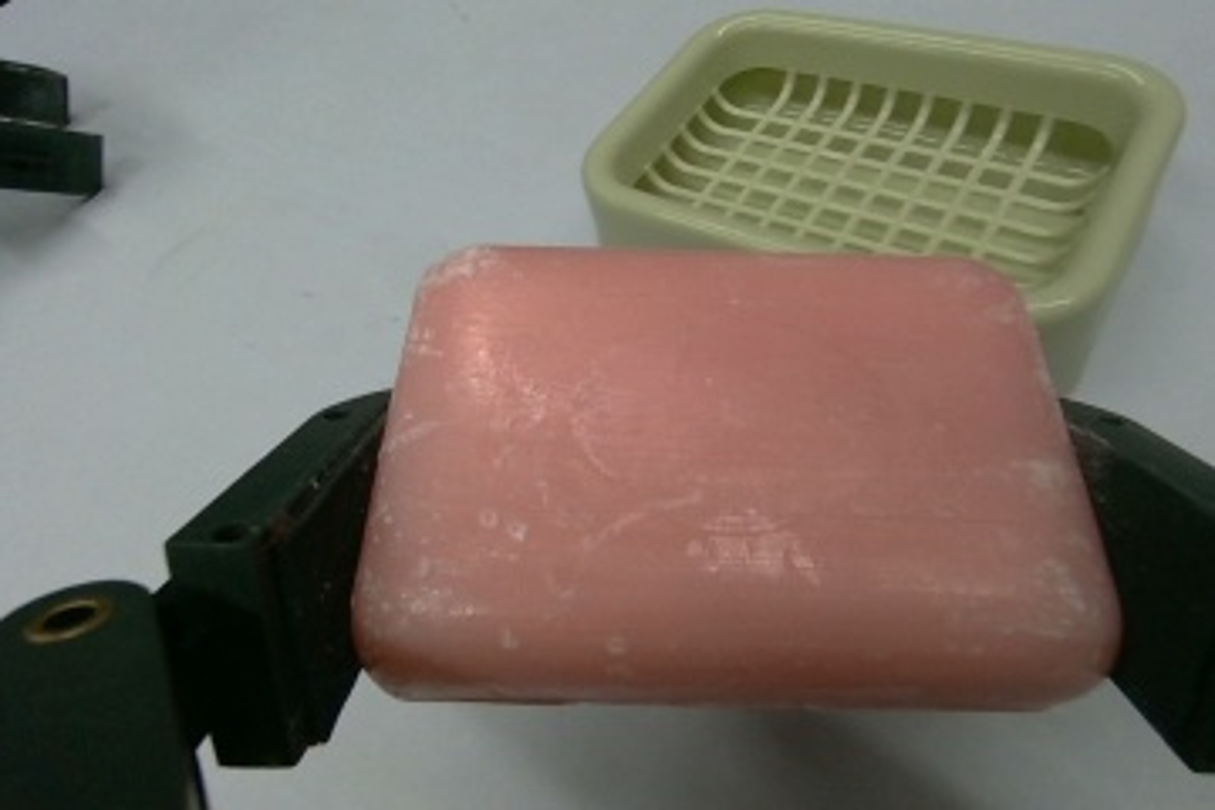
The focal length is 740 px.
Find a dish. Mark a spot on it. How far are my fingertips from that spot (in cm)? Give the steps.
Where the fingertips would meet: pixel (708, 447), depth: about 11.2 cm
Dish: pixel (906, 160), depth: about 18.5 cm
Forward = object depth - fingertip depth = 18.5 - 11.2 = 7.3 cm
Right of the fingertips: about 5.6 cm
Down from the fingertips: about -6.8 cm
Distance = sqrt(forward^2 + right^2 + down^2) = sqrt(7.3^2 + 5.6^2 + (-6.8)^2) = 11.4 cm
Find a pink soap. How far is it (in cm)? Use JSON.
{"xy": [730, 484], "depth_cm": 7.0}
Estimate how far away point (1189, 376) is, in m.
0.153
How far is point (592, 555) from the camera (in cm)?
6.7
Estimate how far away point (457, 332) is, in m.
0.080
